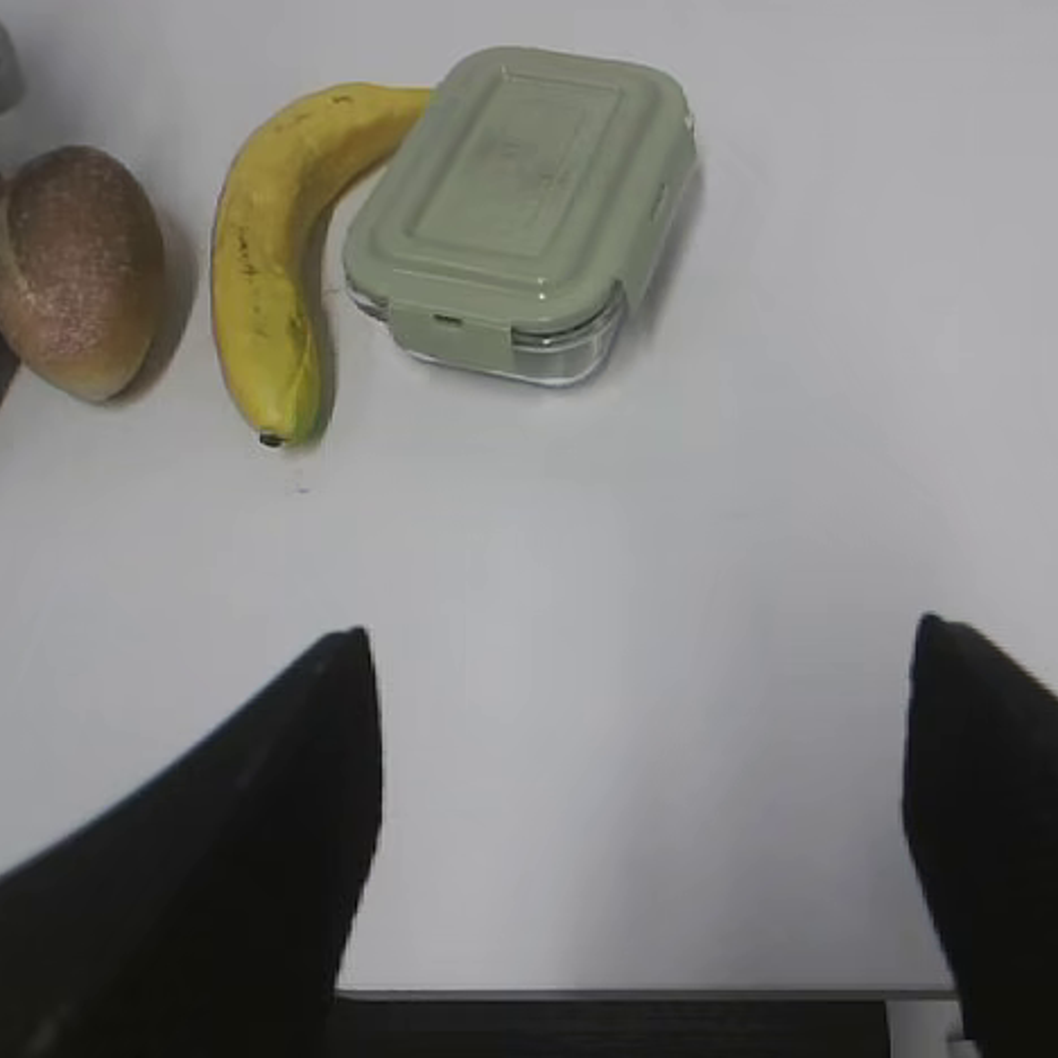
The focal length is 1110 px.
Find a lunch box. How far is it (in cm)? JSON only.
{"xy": [523, 211], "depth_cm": 39.5}
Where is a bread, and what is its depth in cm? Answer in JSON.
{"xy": [71, 270], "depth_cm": 39.9}
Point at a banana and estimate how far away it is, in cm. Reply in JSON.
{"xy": [274, 245], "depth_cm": 43.0}
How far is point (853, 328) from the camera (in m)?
0.433
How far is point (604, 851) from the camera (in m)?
0.329
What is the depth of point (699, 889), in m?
0.322
